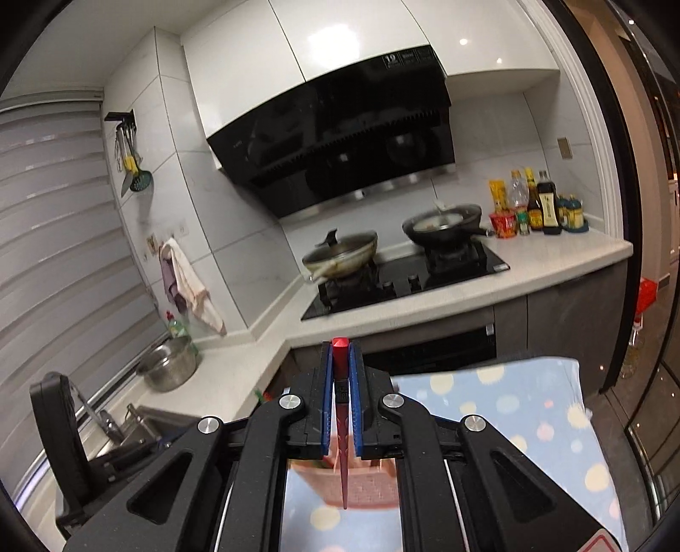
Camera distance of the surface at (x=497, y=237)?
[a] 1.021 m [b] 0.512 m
[a] 1.021 m
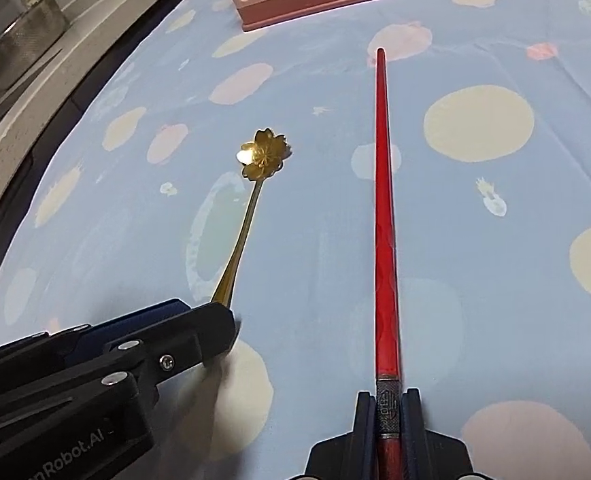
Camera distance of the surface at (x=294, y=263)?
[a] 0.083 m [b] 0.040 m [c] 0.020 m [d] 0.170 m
[d] 0.170 m
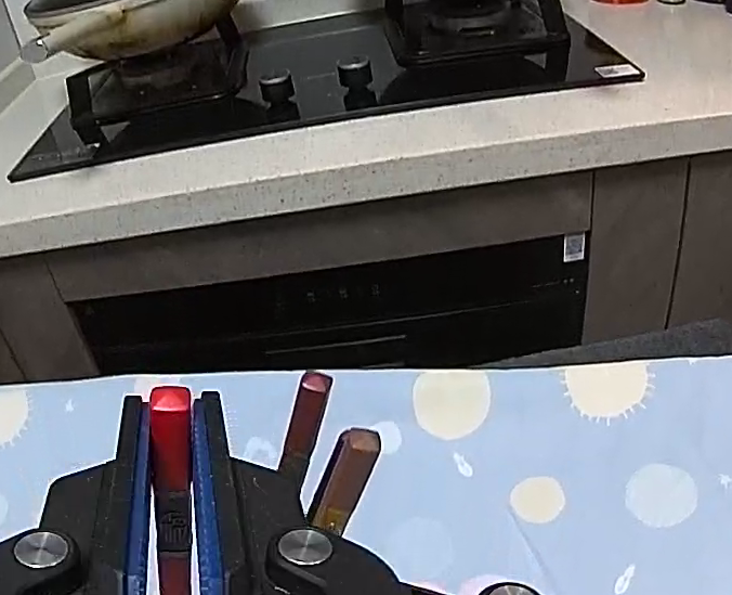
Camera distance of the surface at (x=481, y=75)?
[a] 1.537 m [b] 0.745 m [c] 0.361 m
[b] 0.745 m
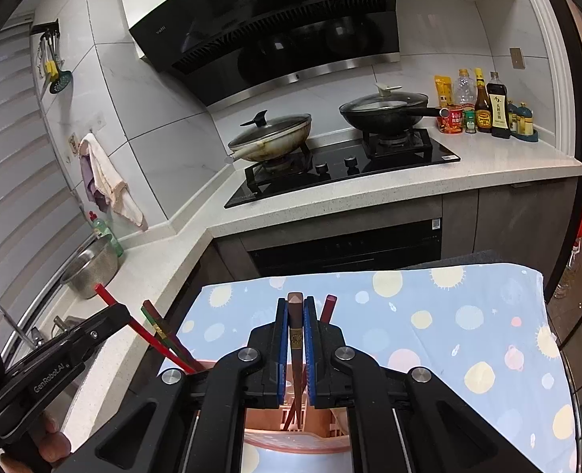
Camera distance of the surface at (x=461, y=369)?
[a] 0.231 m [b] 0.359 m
[a] 0.231 m
